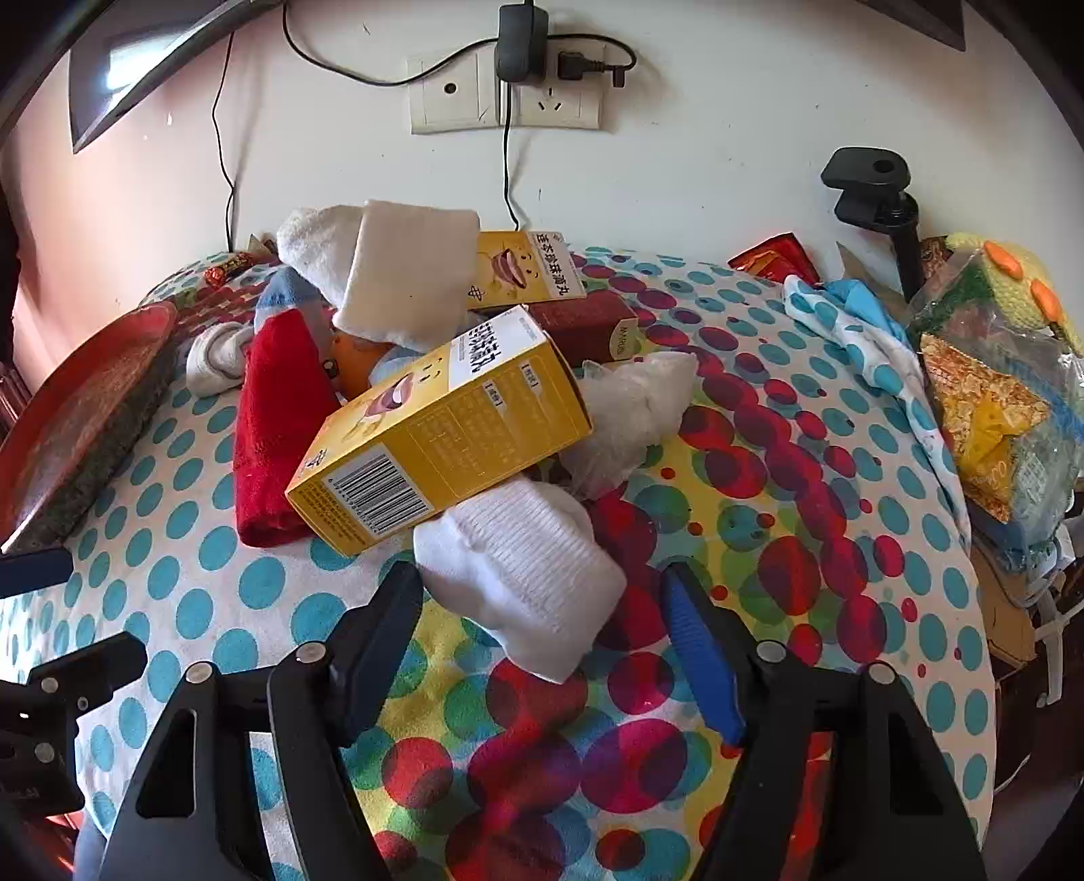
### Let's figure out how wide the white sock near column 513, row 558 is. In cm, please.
5

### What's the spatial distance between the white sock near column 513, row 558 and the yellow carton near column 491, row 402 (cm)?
4

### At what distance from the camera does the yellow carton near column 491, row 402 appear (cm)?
10

